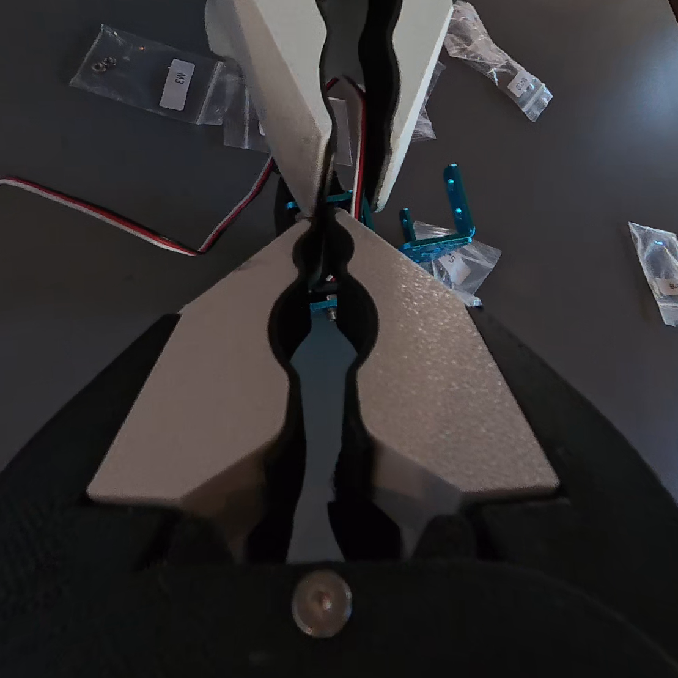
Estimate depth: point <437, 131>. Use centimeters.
I'd estimate 25.5 cm.

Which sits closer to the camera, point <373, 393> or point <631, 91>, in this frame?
That would be point <373, 393>.

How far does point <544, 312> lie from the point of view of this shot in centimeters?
Around 23.8 cm.

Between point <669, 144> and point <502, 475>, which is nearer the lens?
Closer: point <502, 475>

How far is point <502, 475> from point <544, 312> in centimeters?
I'd say 18.7 cm.

